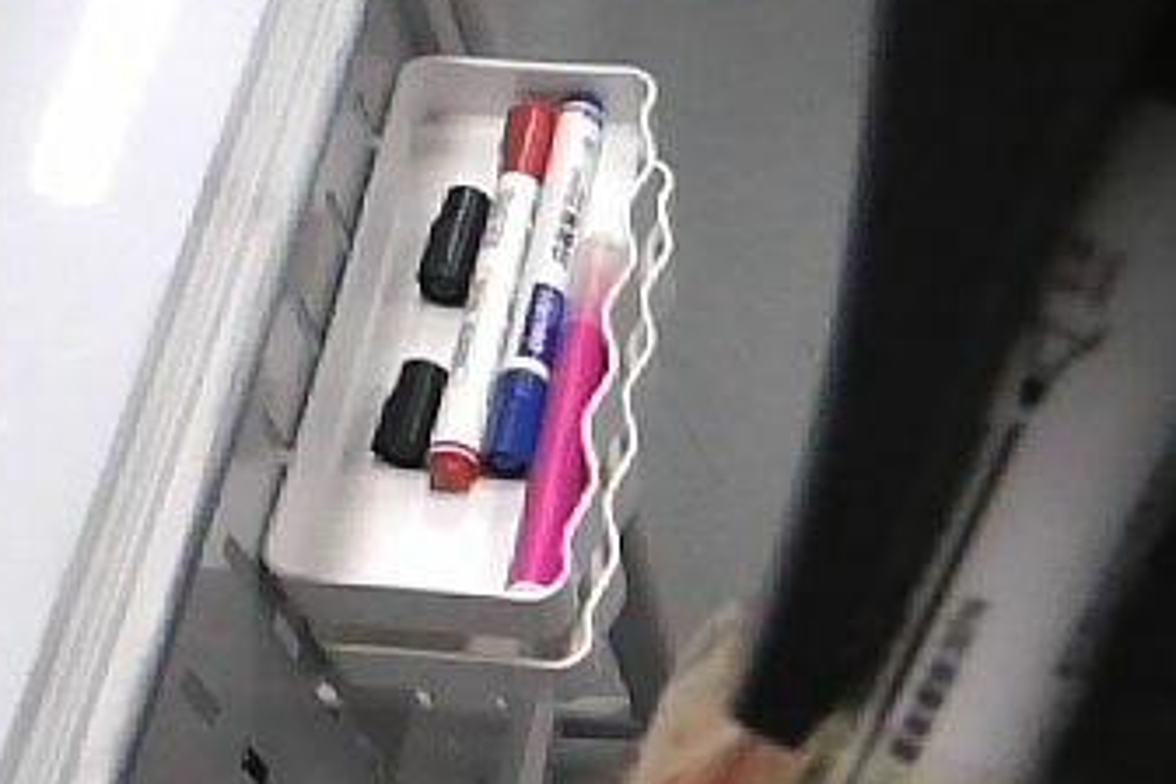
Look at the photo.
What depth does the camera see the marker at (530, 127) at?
0.572 metres.

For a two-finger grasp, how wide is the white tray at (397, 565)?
0.095 metres.

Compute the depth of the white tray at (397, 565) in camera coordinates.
0.492 metres.

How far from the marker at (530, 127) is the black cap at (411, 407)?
0.116 metres.

